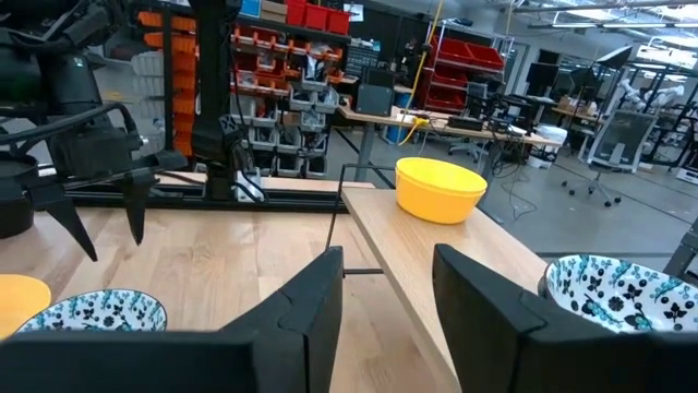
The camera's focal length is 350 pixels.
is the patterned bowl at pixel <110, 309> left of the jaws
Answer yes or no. Yes
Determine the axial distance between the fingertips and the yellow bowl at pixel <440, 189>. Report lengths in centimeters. 29.3 cm
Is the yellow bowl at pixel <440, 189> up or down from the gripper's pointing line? Down
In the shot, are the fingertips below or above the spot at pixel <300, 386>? Above
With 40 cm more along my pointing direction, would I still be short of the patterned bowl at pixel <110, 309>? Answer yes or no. No
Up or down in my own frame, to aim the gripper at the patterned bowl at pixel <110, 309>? Down
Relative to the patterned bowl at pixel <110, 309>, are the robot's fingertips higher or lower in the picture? Higher
